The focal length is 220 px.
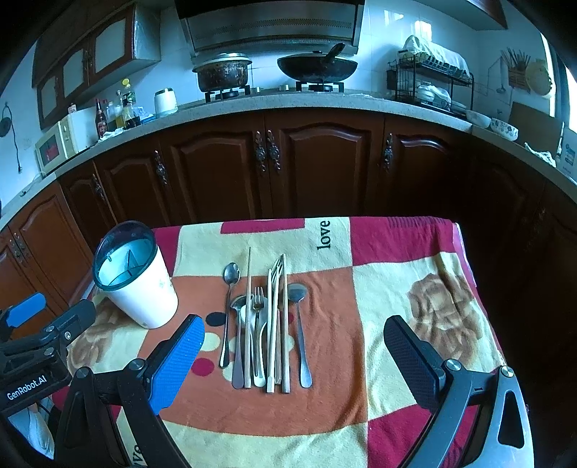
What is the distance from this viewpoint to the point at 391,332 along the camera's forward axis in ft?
0.317

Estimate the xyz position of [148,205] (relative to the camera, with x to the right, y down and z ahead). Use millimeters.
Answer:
(-616, -221, 809)

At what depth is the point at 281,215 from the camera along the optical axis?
860 millimetres

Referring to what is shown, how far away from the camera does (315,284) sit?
367mm

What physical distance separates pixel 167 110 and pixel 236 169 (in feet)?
1.485

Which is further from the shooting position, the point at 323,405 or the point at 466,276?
the point at 466,276

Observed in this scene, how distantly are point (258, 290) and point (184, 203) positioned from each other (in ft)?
2.160

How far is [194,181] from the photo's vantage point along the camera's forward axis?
2.471ft

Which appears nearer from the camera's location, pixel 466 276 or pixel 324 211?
pixel 466 276

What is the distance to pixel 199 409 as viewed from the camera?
21.3 centimetres

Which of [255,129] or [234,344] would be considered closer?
[234,344]

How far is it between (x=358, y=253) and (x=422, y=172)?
59.0 cm

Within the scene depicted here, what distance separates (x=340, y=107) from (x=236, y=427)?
79.8 centimetres

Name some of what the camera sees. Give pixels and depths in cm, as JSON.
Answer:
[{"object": "overlapping utensils", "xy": [265, 324], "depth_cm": 30.4}, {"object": "holder", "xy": [141, 288], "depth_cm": 24.7}]

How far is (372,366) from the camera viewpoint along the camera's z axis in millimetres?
249

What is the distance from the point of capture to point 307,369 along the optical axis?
0.848 feet

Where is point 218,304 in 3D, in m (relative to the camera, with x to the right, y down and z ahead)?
(-0.117, 0.079, 0.345)

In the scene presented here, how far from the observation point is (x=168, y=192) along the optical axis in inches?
30.48
